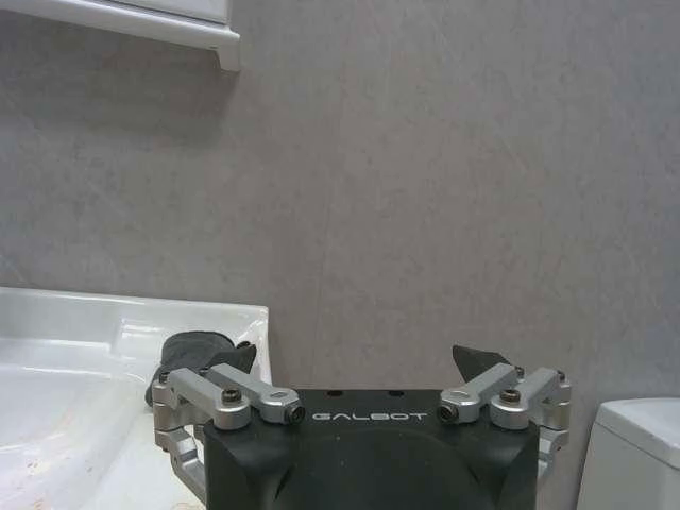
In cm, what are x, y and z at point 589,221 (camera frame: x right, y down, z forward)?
(49.4, -7.2, 78.8)

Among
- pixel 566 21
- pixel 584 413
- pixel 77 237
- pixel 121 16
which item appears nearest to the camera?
pixel 121 16

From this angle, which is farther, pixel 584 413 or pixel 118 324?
pixel 584 413

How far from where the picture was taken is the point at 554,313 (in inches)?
31.48

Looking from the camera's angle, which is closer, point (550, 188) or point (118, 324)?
point (118, 324)

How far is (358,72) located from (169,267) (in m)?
0.440

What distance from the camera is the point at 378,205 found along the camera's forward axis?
0.711 m

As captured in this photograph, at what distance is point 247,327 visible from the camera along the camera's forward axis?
64.3 centimetres

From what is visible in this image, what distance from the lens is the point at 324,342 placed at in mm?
728

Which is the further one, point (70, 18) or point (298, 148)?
point (298, 148)

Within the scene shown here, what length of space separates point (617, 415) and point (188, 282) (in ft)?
2.723

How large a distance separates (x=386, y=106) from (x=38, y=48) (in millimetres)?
520

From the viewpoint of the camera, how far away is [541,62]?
0.730 metres

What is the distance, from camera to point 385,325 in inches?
29.32

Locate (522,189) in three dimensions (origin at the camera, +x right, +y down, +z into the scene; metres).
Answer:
(0.348, -0.127, 0.754)

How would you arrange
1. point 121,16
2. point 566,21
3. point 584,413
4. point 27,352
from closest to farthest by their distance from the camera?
point 121,16, point 27,352, point 566,21, point 584,413

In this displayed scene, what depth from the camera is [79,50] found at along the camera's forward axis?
1.934ft

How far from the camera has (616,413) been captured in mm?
783

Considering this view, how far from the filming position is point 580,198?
30.65 inches

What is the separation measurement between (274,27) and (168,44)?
162mm

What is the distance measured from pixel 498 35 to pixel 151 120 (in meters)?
0.598

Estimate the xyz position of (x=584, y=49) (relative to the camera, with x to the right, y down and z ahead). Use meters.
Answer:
(0.460, -0.383, 0.743)

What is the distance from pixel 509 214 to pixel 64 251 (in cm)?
74.9
